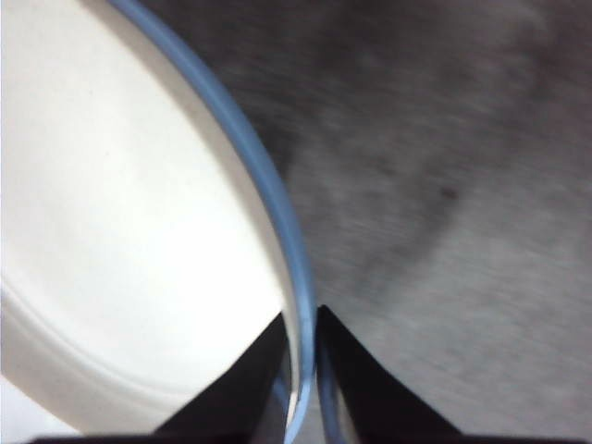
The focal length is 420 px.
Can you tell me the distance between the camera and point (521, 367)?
0.557 ft

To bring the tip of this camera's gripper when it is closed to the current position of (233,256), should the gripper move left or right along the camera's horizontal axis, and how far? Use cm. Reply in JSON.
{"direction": "left", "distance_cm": 2.5}

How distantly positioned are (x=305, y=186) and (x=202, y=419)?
0.122 m

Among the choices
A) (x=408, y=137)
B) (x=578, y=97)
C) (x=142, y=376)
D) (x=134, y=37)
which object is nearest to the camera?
(x=134, y=37)

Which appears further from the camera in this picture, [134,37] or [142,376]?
[142,376]

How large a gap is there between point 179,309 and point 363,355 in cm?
9.7

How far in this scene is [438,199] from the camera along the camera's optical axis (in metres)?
0.158

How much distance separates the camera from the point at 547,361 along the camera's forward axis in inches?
6.46

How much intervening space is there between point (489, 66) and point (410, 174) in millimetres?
44

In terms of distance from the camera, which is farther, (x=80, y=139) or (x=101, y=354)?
(x=101, y=354)

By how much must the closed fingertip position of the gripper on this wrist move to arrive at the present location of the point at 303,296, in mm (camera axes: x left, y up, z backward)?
(1, 9, 10)

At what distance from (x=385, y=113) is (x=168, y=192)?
8.2 centimetres

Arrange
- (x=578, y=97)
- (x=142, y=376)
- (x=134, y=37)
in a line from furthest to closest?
(x=142, y=376), (x=578, y=97), (x=134, y=37)

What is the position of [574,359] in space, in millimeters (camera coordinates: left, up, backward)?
(-103, -53, -159)

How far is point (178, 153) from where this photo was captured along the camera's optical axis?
13.1cm

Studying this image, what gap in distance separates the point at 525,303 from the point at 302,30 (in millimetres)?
133

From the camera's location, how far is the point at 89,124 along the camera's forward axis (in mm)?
142

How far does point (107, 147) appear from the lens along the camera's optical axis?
0.144 metres

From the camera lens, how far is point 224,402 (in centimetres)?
7.4

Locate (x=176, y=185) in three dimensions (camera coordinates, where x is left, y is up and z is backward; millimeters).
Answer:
(42, 12, -139)

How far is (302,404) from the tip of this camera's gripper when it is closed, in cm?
2.4

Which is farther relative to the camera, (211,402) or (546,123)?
(546,123)

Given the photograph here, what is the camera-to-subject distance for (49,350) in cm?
21.7

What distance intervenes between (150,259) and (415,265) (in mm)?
106

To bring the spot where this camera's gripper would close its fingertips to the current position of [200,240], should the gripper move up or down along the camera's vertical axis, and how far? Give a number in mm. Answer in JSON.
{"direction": "up", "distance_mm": 23}

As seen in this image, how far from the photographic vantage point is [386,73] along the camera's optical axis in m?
0.148

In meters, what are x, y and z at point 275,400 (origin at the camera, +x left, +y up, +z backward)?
(0.006, -0.037, -0.085)
